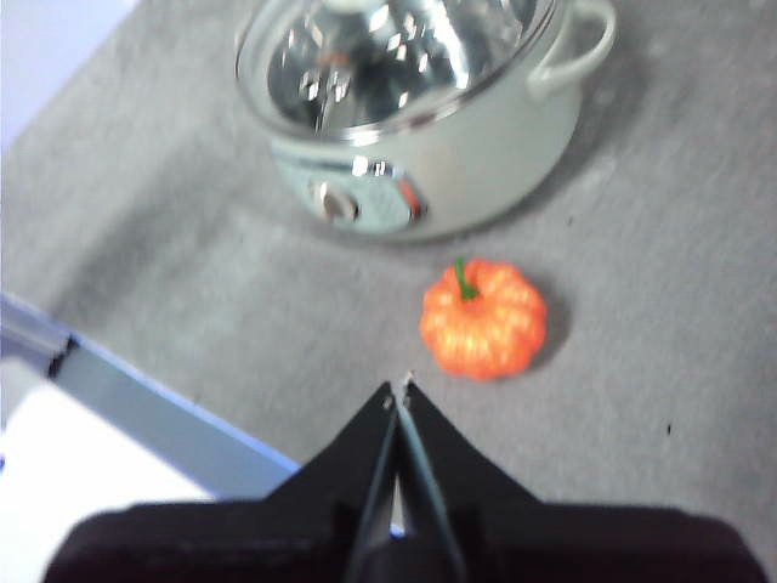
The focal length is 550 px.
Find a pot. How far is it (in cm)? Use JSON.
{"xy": [437, 134], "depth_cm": 33.2}
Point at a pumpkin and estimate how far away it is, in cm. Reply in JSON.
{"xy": [483, 321], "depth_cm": 34.1}
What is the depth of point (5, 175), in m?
0.725
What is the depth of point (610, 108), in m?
0.451
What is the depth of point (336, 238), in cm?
48.3
